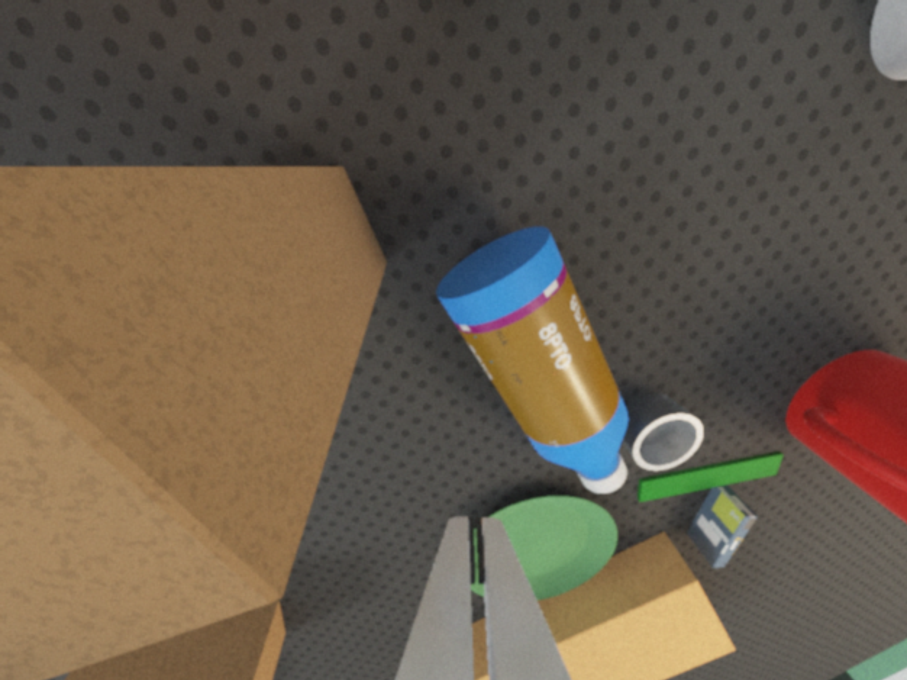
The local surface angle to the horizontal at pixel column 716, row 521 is 90 degrees.
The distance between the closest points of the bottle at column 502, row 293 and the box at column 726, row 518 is 5.0 inches.
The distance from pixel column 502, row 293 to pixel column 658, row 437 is 7.7 inches.
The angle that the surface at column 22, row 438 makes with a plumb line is 90 degrees.
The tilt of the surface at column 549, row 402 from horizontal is 16 degrees.
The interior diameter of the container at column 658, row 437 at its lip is 1.6 inches.
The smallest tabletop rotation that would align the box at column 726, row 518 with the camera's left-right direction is 84 degrees.
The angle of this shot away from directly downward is 26 degrees.
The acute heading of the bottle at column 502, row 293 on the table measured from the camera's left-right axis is 60 degrees.
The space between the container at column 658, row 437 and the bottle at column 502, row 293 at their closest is 0.3 inches.
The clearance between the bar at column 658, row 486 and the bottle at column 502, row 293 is 2.6 inches.
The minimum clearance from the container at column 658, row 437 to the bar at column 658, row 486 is 1.5 inches.
